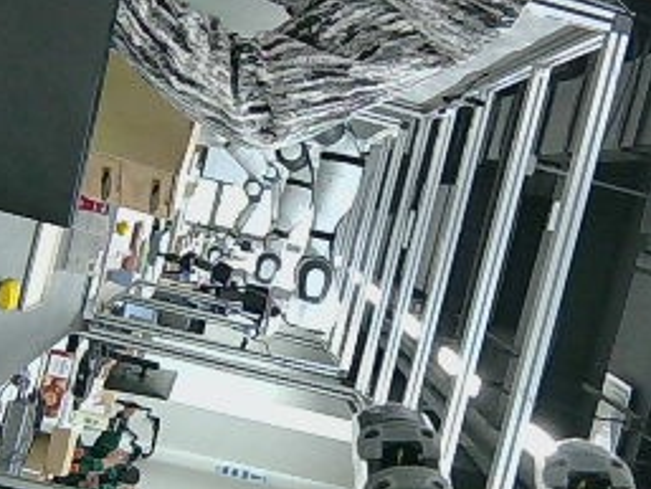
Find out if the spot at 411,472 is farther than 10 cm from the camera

Yes.

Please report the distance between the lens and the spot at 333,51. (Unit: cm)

134.9 cm.

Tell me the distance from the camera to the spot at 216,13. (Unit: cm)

136.5 cm.

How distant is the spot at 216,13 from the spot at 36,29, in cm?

66.2 cm.

